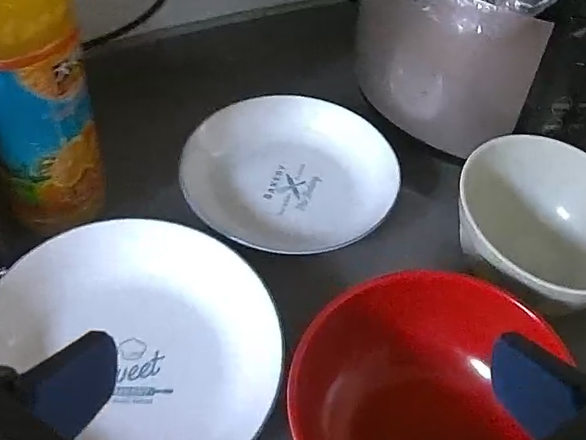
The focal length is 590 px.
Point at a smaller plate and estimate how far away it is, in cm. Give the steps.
Location: (280, 173)
Edges: (179, 168), (399, 180)
Size in the image = sqrt((399 - 179)^2 + (180 - 168)^2) = 220 px
Physical size ≈ 18.1 cm
Depth = focal length * physical size / size in the image = 590 * 18.1 / 220 = 48.5 cm
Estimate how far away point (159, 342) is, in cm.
39.4
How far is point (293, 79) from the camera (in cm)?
61.4
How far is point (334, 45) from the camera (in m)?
0.653
